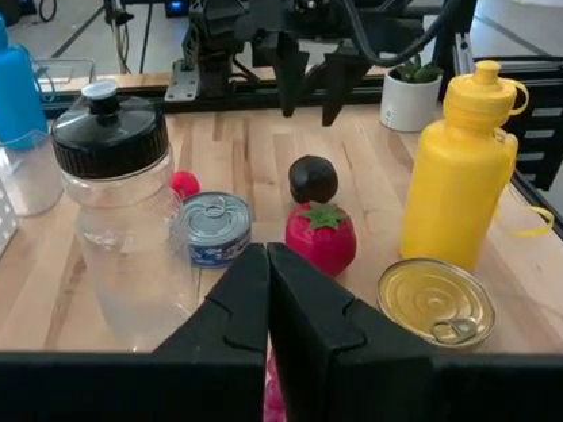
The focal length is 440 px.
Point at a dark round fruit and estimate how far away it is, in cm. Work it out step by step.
Position in the image: (311, 172)
Edges: (288, 179), (337, 179)
Size in pixels = 337 - 288 = 49 px
Real size: about 5.3 cm
Depth = focal length * real size / size in pixels = 440 * 5.3 / 49 = 47.6 cm
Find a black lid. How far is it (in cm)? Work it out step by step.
Position in the image: (110, 139)
Edges: (52, 139), (163, 117)
Size in pixels = sqrt((163 - 52)^2 + (139 - 117)^2) = 113 px
Real size: about 6.3 cm
Depth = focal length * real size / size in pixels = 440 * 6.3 / 113 = 24.5 cm
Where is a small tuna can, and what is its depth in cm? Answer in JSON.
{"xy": [215, 210], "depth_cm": 46.0}
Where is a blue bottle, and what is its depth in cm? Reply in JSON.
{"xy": [2, 71], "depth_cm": 57.4}
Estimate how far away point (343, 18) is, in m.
0.401
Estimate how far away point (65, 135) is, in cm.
24.2
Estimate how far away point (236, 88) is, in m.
0.738
